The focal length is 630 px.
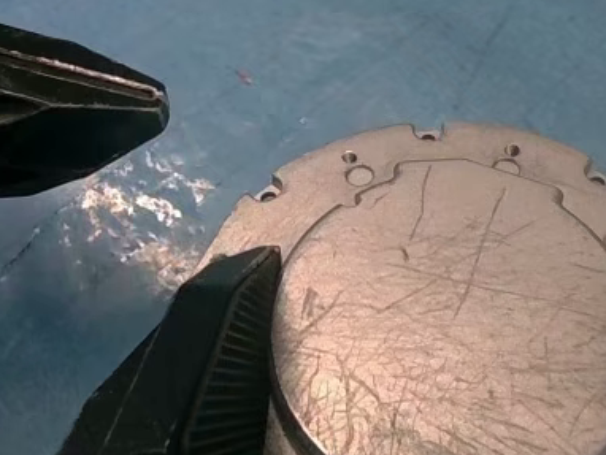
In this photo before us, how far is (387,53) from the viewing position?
7.28 inches

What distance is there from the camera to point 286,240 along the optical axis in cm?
11.0

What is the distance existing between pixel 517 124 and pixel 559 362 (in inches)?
3.82

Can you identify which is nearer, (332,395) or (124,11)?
(332,395)

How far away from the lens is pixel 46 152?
117 millimetres

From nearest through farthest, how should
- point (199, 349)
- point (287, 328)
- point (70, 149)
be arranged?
point (199, 349) → point (287, 328) → point (70, 149)

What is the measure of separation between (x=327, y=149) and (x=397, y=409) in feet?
0.181

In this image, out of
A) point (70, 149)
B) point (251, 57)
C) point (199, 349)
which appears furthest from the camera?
point (251, 57)

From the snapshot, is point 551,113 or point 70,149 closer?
point 70,149

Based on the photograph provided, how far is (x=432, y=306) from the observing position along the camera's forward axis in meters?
0.093

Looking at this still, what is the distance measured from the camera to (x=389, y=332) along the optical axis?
0.302 ft

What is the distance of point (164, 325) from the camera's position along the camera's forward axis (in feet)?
0.263

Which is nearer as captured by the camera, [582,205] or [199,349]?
[199,349]

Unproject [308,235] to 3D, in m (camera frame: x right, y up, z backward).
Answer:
(0.001, -0.001, -0.106)

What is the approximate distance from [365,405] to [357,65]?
0.400 feet

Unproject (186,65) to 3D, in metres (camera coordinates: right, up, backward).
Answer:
(-0.035, 0.049, -0.193)

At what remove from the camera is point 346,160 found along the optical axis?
0.395ft

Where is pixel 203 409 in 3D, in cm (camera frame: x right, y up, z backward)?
(-1.0, -1.9, -7.0)

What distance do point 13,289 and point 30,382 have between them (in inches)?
1.00

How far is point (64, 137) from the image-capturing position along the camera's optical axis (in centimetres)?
11.5

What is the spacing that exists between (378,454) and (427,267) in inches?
1.16

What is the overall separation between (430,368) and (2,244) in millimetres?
124

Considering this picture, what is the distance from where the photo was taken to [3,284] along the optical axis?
163mm
